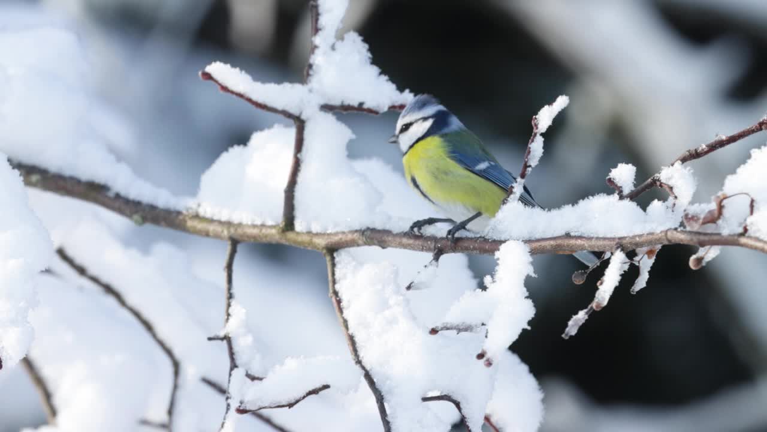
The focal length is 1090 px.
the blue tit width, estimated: 60 mm
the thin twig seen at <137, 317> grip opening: 3 mm
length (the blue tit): 130 mm
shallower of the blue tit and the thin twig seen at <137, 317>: the thin twig
